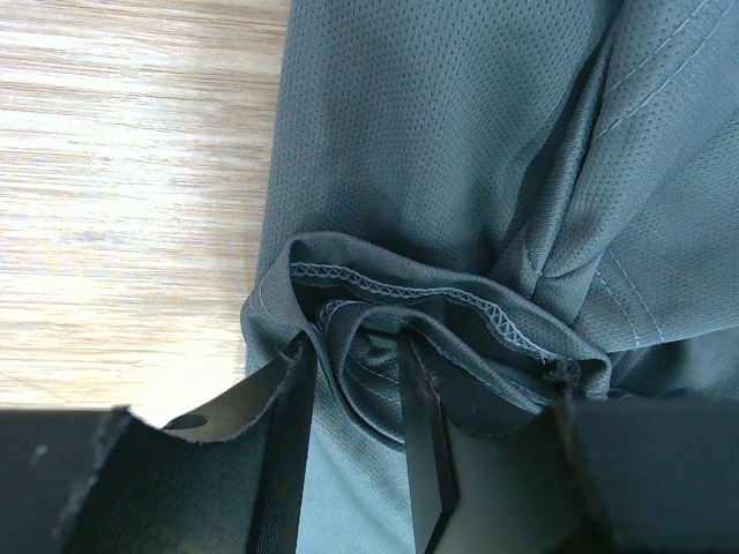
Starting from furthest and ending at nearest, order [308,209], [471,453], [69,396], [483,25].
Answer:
1. [69,396]
2. [308,209]
3. [483,25]
4. [471,453]

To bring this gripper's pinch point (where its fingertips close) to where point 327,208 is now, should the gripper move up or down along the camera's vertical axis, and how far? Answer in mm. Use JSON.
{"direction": "up", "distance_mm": 37}

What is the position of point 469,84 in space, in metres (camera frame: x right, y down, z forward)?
(0.023, -0.045, 0.105)

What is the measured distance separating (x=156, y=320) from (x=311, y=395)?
61mm

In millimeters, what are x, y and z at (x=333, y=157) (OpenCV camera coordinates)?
(-9, -31, 114)

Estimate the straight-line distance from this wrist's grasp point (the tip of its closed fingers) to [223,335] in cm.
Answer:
4.6

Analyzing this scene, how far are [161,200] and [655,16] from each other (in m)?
0.125

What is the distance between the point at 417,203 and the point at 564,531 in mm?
93

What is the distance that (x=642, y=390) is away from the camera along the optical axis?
0.162 meters

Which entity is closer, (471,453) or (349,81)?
(471,453)

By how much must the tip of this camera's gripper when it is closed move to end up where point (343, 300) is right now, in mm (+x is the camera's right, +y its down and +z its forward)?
(-4, -12, -21)

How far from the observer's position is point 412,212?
0.123 meters

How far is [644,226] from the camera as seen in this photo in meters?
0.131

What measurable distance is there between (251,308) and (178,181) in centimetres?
4.1

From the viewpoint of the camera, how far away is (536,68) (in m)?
0.103

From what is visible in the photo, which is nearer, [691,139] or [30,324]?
[691,139]

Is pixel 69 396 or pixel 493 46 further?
pixel 69 396

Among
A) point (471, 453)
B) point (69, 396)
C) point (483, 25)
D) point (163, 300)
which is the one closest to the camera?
point (471, 453)

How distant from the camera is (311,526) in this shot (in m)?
0.185

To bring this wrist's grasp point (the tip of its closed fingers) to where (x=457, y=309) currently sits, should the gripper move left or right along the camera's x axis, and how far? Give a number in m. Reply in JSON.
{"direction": "right", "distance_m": 0.029}

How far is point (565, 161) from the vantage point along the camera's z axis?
112 millimetres

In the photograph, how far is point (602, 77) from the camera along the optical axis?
10.3 cm

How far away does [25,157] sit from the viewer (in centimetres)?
11.5

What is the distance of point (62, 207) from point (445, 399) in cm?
11.4

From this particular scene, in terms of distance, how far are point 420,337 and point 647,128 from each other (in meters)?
0.077

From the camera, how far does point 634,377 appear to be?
161 millimetres

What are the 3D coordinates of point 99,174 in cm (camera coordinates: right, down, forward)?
(-7.2, -2.8, 11.9)
